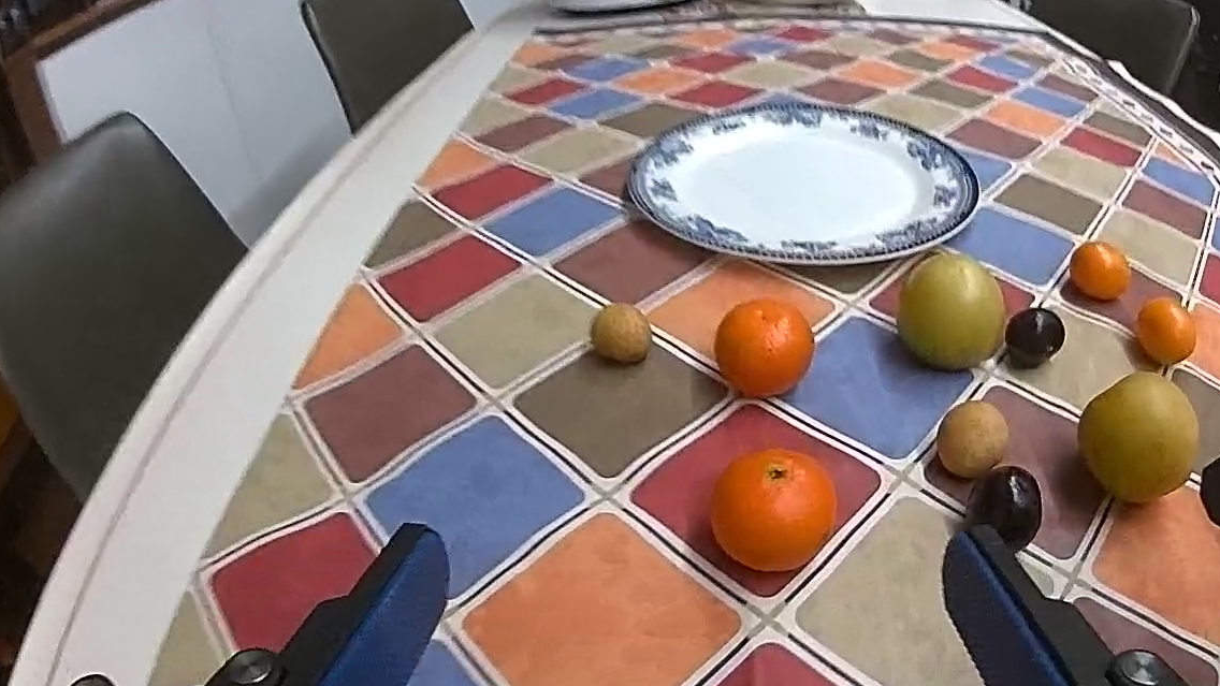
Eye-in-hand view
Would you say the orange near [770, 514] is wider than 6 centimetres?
Nope

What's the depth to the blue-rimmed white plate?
About 40.9 centimetres

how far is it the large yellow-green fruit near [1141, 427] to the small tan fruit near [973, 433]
About 6.3 centimetres

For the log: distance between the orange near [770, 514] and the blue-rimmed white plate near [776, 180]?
About 26.9 centimetres

